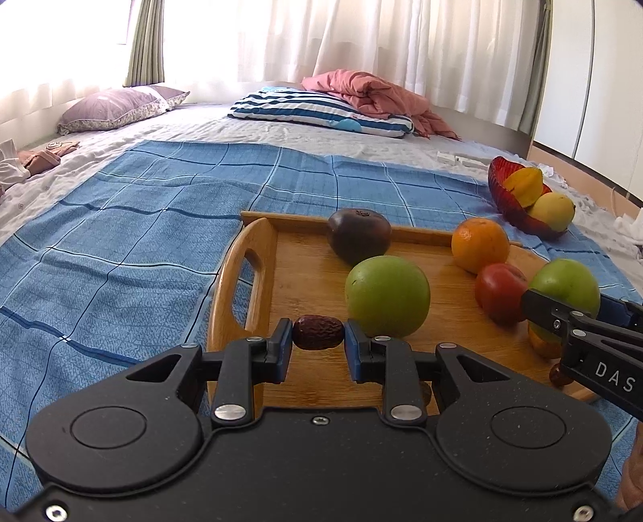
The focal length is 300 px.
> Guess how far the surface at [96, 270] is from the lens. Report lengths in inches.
Approximately 8.9 inches
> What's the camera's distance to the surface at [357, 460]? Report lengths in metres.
Approximately 0.047 metres
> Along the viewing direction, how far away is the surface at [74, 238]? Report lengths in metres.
Approximately 0.262 metres
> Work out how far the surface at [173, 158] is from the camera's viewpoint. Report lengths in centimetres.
Approximately 48.0 centimetres
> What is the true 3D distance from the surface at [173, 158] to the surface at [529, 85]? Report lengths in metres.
Approximately 1.995 metres
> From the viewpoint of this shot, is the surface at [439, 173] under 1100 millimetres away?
Yes
